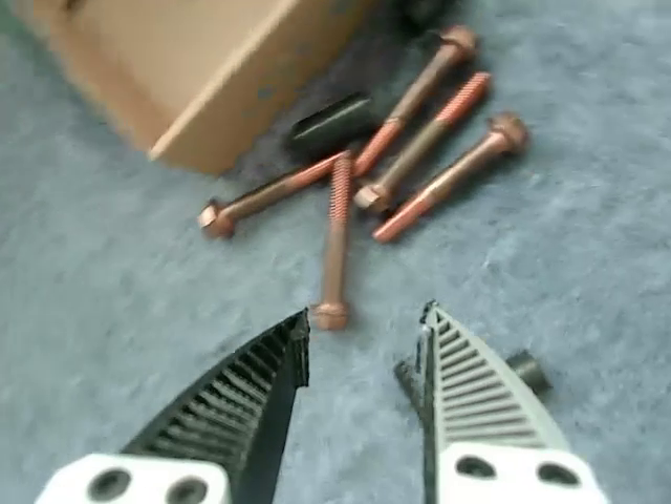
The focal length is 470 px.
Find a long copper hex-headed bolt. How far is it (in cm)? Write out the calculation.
Location: (373, 196)
Edge pixels: (364, 208), (490, 82)
Apparent size = sqrt((490 - 364)^2 + (208 - 82)^2) = 178 px
True size: about 7.6 cm
Distance = focal length * true size / apparent size = 470 * 7.6 / 178 = 20.1 cm
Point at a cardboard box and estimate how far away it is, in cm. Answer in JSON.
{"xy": [192, 78], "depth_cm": 23.9}
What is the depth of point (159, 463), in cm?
7.5
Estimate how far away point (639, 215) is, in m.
0.189
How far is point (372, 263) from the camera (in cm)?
21.7
